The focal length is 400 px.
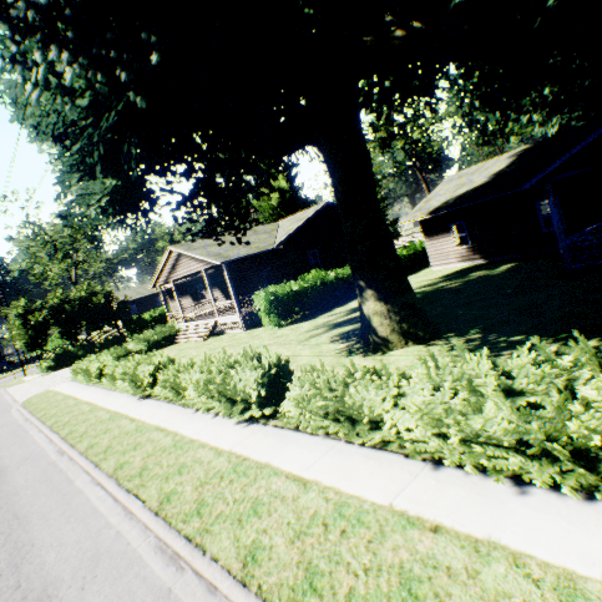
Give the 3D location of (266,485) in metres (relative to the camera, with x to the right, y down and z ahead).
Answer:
(-0.61, 3.08, 6.77)

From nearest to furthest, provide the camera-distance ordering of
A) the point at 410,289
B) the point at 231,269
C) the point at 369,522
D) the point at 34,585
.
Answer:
the point at 369,522, the point at 34,585, the point at 410,289, the point at 231,269

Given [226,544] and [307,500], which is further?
[307,500]

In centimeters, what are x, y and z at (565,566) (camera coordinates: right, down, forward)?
(247, 250, 411)

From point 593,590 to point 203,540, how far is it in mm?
4501

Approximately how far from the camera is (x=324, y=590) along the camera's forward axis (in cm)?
446

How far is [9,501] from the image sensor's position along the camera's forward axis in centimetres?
912

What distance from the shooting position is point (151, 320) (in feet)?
136

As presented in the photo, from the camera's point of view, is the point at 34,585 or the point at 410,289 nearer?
the point at 34,585

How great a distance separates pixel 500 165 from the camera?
25025 mm

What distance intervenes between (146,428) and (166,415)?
0.77 meters

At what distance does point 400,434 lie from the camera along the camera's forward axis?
639 centimetres

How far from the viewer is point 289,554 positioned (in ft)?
16.7

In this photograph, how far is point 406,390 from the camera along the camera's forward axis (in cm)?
710

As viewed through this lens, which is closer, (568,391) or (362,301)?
(568,391)

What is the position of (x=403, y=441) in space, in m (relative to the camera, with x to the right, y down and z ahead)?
(1.58, 2.20, 6.53)

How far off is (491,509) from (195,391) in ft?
28.9

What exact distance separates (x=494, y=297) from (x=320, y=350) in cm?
673

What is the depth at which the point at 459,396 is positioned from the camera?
6.11 metres

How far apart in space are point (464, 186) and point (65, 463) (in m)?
25.1

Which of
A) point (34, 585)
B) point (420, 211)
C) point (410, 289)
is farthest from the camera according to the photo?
point (420, 211)

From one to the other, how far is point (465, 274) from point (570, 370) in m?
17.4

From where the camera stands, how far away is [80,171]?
12983 mm
